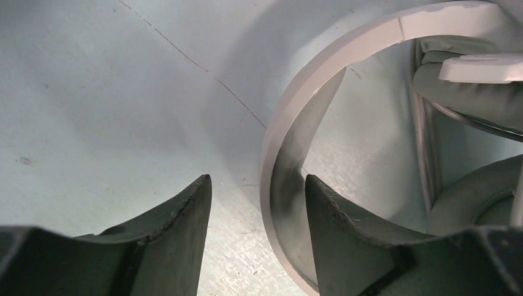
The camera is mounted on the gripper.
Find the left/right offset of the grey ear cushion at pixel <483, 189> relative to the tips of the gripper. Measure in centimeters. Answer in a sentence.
To line the gripper up with the grey ear cushion at pixel <483, 189>, it needs to move 14.5 centimeters right.
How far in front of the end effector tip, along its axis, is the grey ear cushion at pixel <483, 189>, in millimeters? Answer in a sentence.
Only counting the approach direction, the grey ear cushion at pixel <483, 189> is forward of the fingertip plane by 5 millimeters.
